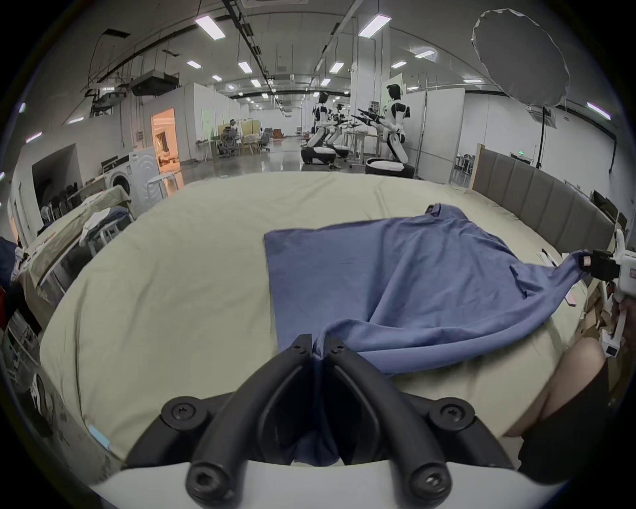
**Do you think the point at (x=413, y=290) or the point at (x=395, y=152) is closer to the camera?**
point at (x=413, y=290)

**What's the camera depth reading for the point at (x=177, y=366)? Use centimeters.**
15.6

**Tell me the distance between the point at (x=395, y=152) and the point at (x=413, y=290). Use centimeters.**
279.3

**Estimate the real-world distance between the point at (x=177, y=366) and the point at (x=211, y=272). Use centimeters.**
17.2

